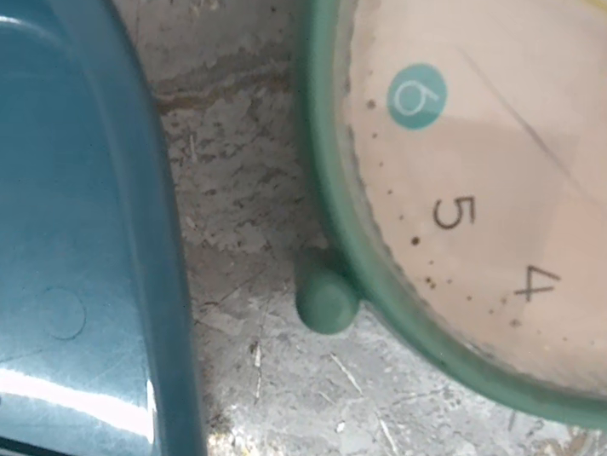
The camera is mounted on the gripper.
### In three-dimensional space, how far apart are the point at [286, 171] and the point at [561, 302]? Answer in a sentence.
A straight line from the point at [286, 171] to the point at [561, 302] would be 64 mm long.

### Tell me how far into the scene the point at [230, 134] sits, measured from the camera. Answer in a sentence.
Looking through the camera, the point at [230, 134] is about 140 mm away.

### What's the depth of the point at [64, 361] in this frame? Answer in a sentence.
The camera sees the point at [64, 361] at a depth of 137 mm.

### So how far away from us is the point at [470, 216] in this picture? Answer in a sentence.
The range from the camera to the point at [470, 216] is 116 mm.

### How far away does the point at [561, 302] sit from the point where this was shot? Answer in a sentence.
Seen from the camera, the point at [561, 302] lies at a depth of 120 mm.

### Estimate the true distance between the point at [397, 57] and the point at [64, 361]. Answer in a sentence.
The vector from the point at [397, 57] to the point at [64, 361] has a length of 101 mm.

### Quick one: the point at [415, 79] nearer the lens than the point at [286, 171]? Return a boolean.
true

### Could you estimate how far the point at [397, 57] is from the camera? Answer in a sentence.
From the viewpoint of this photo, the point at [397, 57] is 109 mm away.

